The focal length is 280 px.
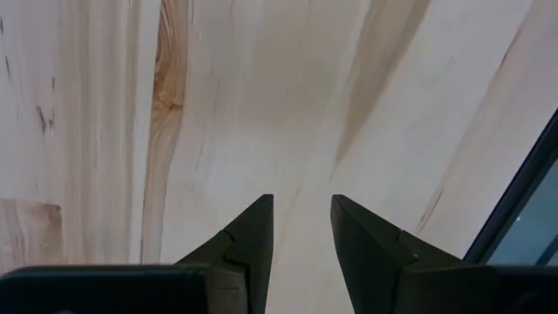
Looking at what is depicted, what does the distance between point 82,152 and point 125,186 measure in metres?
0.03

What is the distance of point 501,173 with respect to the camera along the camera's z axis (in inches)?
7.29

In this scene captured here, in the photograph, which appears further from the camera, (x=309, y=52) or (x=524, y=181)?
(x=524, y=181)

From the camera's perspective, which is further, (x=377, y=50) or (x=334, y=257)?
(x=334, y=257)

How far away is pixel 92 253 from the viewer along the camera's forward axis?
17.7 centimetres

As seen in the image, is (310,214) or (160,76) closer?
(160,76)

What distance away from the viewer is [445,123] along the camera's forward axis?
0.17 metres

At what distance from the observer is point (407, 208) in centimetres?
18.9

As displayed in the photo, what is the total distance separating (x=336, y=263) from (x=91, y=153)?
0.17 m

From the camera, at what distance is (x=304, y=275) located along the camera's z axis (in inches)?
8.06

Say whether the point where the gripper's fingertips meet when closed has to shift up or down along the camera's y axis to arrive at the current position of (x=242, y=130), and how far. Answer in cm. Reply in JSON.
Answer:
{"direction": "up", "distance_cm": 3.5}

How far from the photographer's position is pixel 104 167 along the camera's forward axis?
155 millimetres

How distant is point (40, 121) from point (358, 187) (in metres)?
0.18

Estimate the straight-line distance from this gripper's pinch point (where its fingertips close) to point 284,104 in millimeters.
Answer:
64

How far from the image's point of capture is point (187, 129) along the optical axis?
5.95 inches

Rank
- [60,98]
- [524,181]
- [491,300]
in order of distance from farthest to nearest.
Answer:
1. [524,181]
2. [60,98]
3. [491,300]

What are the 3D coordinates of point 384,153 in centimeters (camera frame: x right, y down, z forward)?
(6.3, -0.3, 17.0)

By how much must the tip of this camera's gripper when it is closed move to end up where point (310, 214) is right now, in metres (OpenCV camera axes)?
(0.009, 0.016, 0.073)

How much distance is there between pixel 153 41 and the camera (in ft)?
0.43

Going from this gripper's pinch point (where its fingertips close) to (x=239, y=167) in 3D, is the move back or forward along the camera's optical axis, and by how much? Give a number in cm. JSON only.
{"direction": "forward", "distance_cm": 5.4}

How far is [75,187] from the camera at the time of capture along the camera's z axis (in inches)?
6.20

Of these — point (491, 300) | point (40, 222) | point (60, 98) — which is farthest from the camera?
point (40, 222)

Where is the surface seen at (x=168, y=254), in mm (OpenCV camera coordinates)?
(-73, 62, 184)

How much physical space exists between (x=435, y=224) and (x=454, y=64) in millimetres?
109

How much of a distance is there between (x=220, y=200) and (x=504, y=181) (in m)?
0.19

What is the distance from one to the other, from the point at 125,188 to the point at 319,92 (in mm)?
122

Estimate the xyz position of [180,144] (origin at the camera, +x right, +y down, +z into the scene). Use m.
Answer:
(-0.055, -0.008, 0.154)
